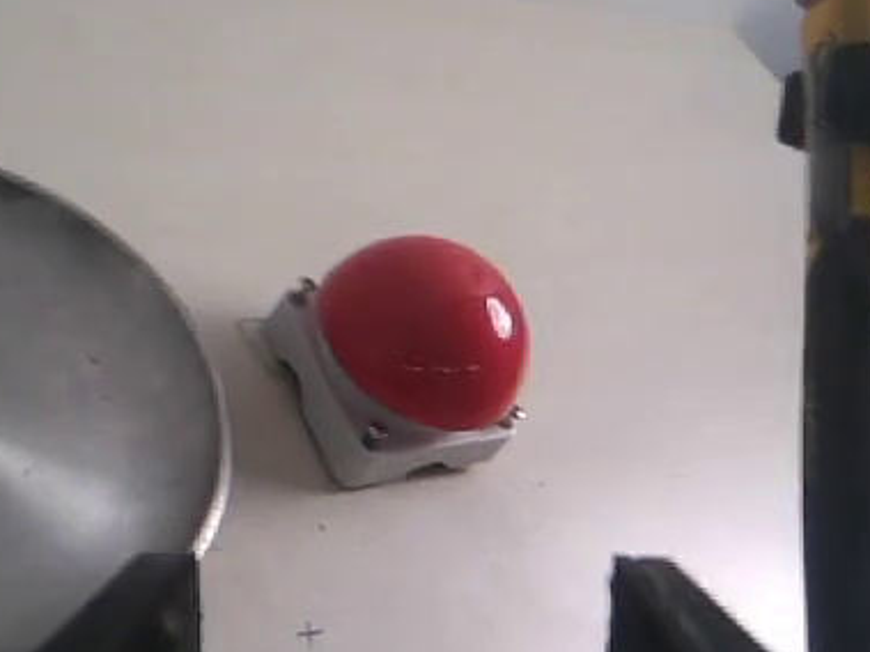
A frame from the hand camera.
How wide is the red button where the fingers would close on it (metres)?
0.079m
Give me the depth of the red button. (in metres)
0.414m
